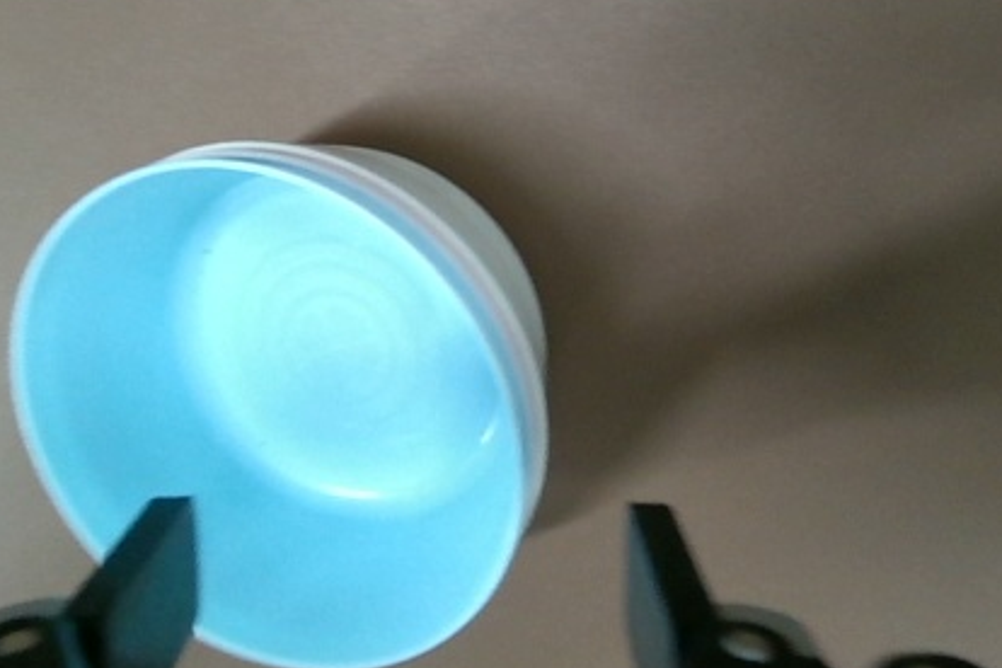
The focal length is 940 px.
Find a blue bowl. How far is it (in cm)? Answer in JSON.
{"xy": [289, 335], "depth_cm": 24.2}
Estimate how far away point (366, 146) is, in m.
0.240
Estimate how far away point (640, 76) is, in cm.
21.4
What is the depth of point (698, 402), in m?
0.230
